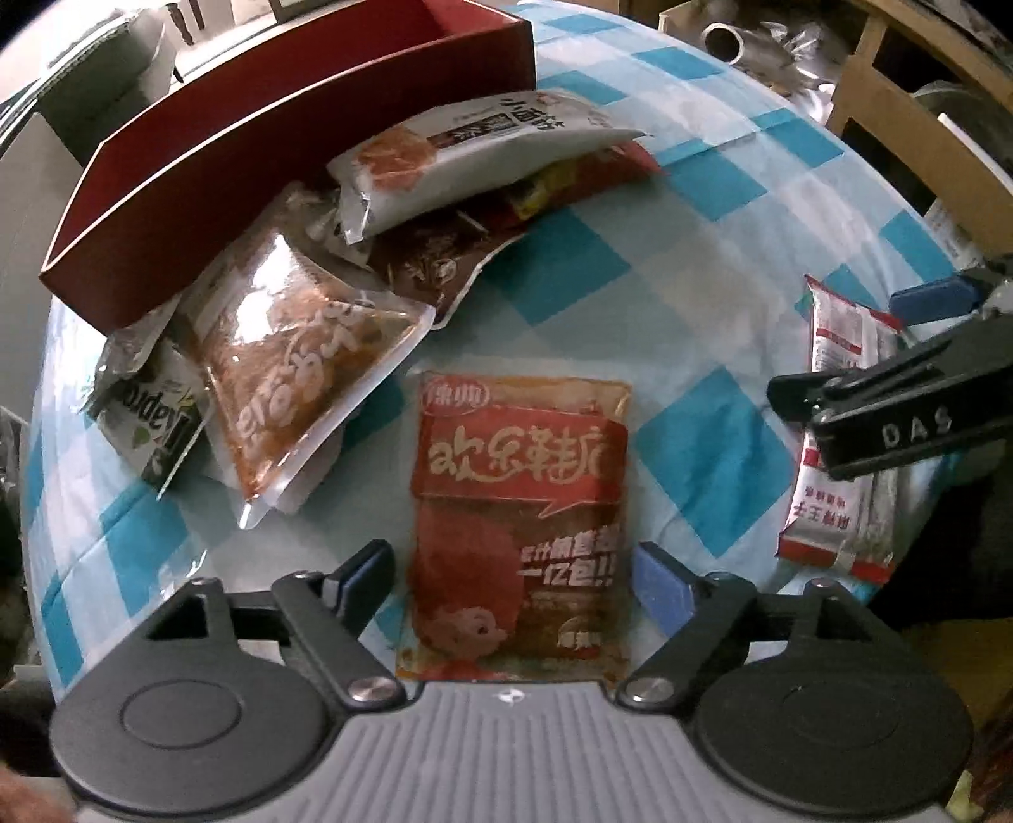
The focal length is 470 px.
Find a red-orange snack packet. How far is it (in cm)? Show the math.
Pixel: (518, 564)
Endpoints: (416, 525), (622, 533)
Apparent size = sqrt((622 - 416)^2 + (533 - 525)^2) = 206 px
Real size ≈ 6.5 cm
Depth = focal length * real size / apparent size = 470 * 6.5 / 206 = 14.8 cm
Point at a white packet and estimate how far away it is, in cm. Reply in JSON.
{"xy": [444, 156], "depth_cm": 16.6}
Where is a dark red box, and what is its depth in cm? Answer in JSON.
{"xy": [177, 184], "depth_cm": 15.5}
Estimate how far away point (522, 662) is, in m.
0.137
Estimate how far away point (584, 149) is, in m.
0.182
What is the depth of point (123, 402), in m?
0.166
